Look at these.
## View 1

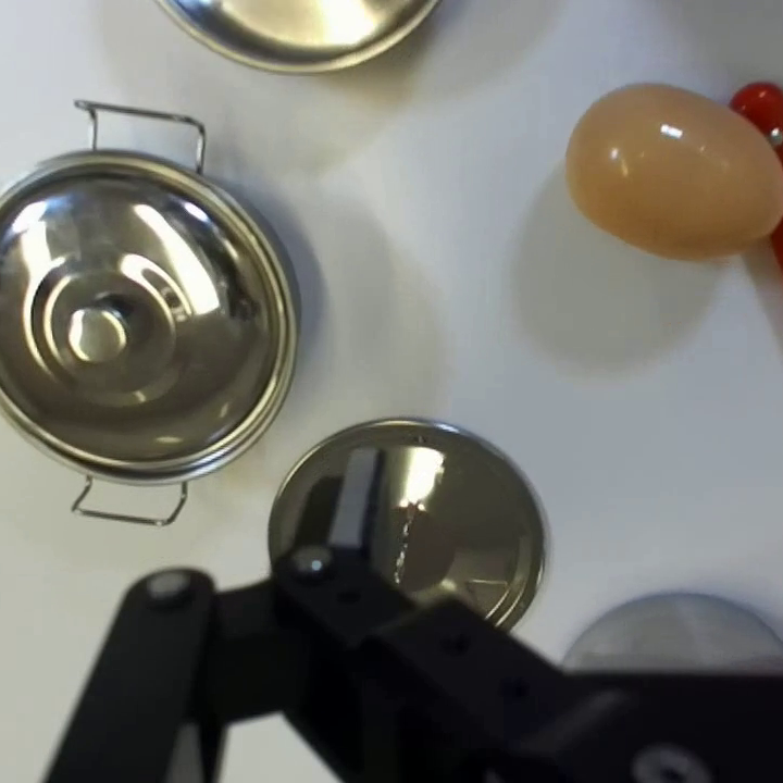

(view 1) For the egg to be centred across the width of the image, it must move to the left.
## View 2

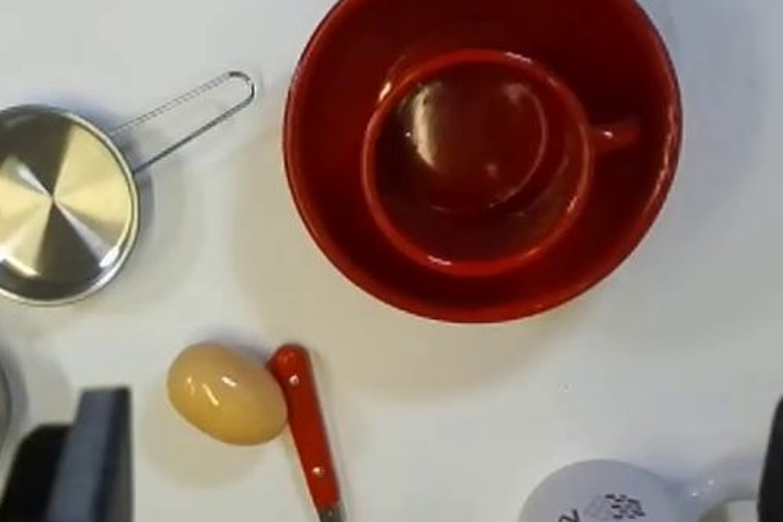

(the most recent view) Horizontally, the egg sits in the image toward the left.
